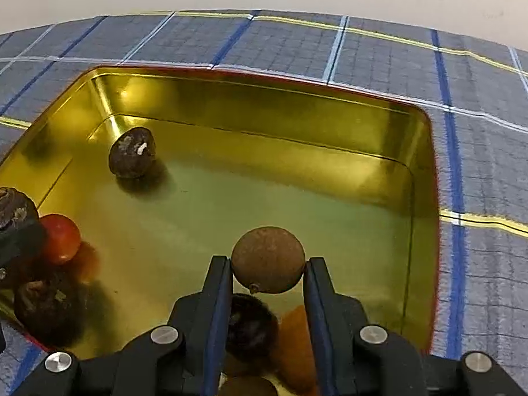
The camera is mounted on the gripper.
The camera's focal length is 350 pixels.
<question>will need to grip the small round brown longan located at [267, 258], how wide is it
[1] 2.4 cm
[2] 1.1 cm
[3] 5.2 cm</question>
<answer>1</answer>
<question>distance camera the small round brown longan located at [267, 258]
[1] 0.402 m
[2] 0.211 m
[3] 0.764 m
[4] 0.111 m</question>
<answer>4</answer>
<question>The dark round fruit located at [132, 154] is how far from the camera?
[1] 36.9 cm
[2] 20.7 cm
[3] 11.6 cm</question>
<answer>2</answer>
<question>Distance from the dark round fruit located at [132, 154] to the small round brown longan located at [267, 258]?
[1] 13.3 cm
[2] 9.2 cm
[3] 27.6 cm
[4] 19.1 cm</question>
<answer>1</answer>
